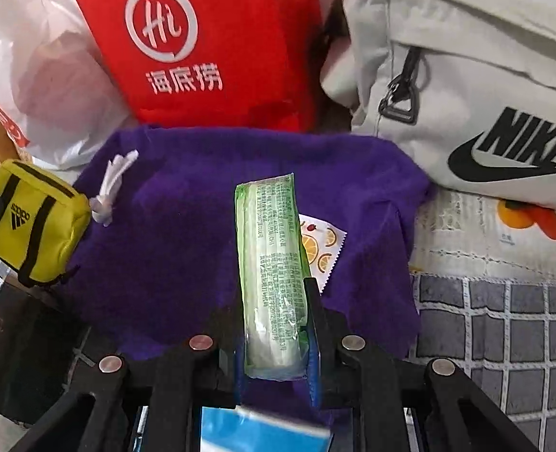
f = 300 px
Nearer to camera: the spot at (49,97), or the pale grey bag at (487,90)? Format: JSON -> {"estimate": "pale grey bag at (487,90)"}
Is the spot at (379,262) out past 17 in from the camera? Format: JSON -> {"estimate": false}
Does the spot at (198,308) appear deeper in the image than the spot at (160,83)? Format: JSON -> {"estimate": false}
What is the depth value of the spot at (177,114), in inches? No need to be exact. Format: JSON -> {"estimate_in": 12}
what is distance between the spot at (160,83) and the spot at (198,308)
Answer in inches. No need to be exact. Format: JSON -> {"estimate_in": 9}
